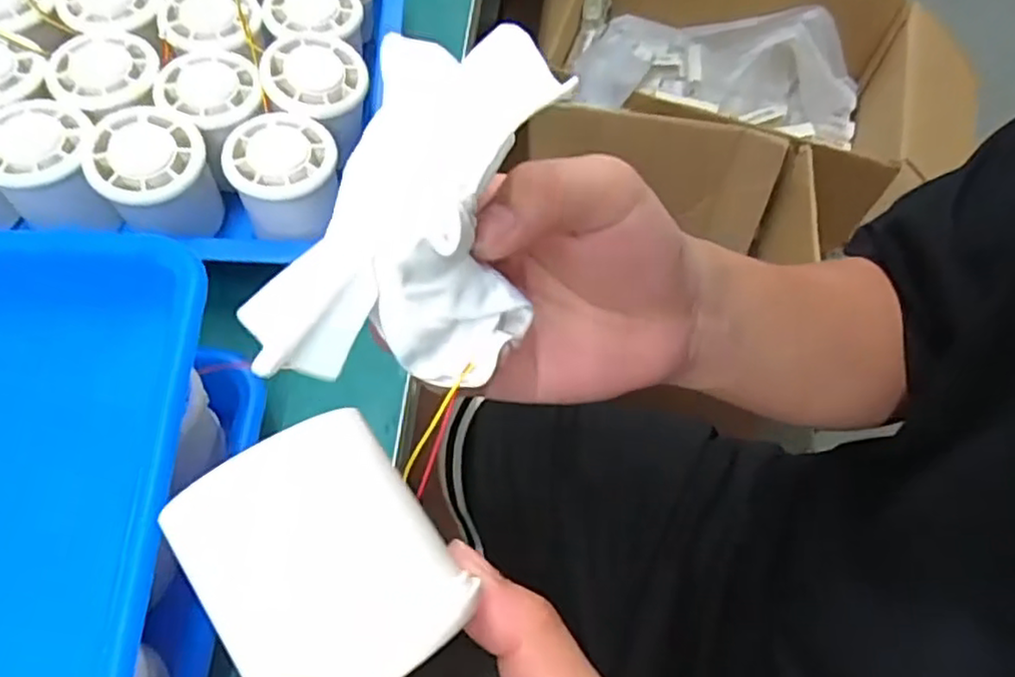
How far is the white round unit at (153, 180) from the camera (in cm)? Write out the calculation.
Edge pixels: (84, 172), (213, 172)
True size ≈ 6.8 cm
Apparent size = 213 - 84 = 129 px
Focal length ≈ 690 px
Depth = focal length * true size / apparent size = 690 * 6.8 / 129 = 36.4 cm
